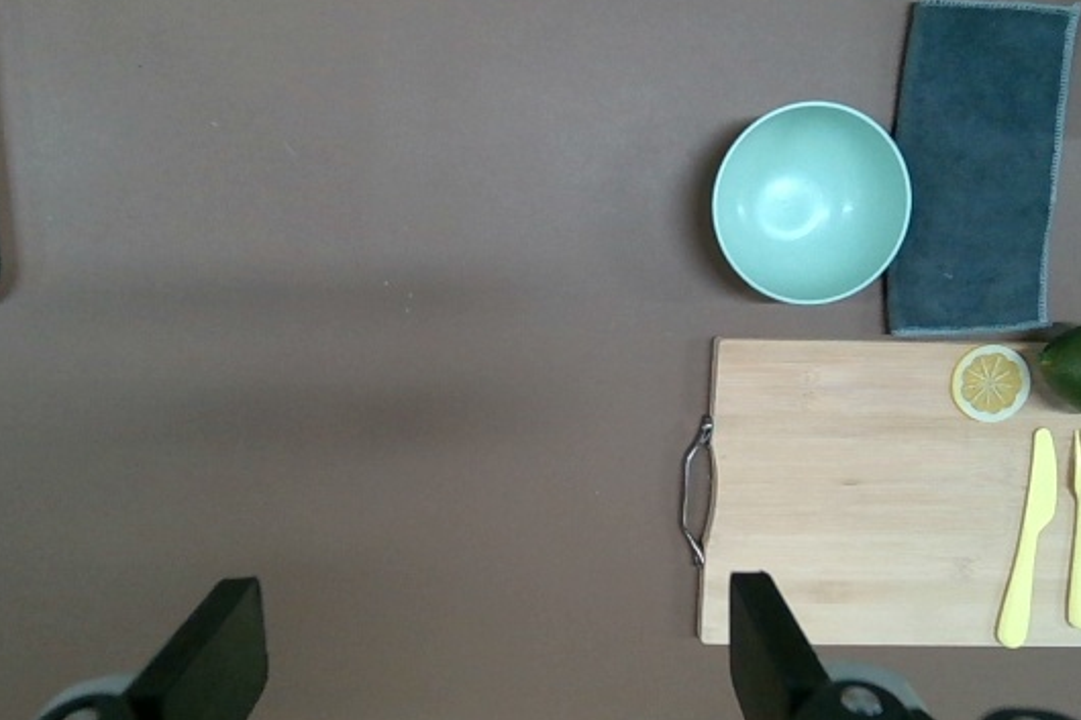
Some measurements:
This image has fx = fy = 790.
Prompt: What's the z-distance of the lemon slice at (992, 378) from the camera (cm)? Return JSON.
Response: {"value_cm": 57.7}

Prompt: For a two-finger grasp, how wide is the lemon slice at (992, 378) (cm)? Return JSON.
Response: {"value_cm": 6.0}

